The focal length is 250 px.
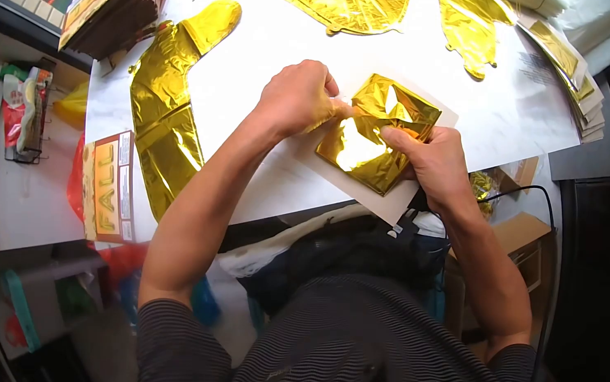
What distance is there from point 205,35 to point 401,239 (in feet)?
1.721

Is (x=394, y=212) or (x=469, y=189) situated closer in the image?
(x=469, y=189)

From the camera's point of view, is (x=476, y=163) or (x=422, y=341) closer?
(x=422, y=341)

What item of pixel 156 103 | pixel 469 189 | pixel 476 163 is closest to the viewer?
pixel 469 189

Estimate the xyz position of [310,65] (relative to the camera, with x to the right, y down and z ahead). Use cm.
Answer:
(0.6, -13.6, 25.1)

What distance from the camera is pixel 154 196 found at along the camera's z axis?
0.356 metres

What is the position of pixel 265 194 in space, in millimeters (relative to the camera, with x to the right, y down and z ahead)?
(-53, 5, 338)

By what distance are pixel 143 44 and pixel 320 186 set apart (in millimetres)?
452

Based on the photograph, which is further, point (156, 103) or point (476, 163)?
point (156, 103)

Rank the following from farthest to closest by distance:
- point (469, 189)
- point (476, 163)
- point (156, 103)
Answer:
point (156, 103)
point (476, 163)
point (469, 189)

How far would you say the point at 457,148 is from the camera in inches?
9.49

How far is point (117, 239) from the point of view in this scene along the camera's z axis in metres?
0.357

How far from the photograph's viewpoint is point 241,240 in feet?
1.886

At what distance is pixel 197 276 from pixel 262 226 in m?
0.310

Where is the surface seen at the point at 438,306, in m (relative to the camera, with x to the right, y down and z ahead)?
(0.382, 0.326, 0.594)

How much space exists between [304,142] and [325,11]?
0.233 meters

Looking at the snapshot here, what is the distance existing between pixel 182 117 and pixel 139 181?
0.429 feet

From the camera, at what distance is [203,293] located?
915mm

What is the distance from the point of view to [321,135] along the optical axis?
333 millimetres

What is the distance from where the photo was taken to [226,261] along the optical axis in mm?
507

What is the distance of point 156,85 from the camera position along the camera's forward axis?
14.22 inches

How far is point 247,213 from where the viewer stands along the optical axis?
1.109 ft

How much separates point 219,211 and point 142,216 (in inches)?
8.35
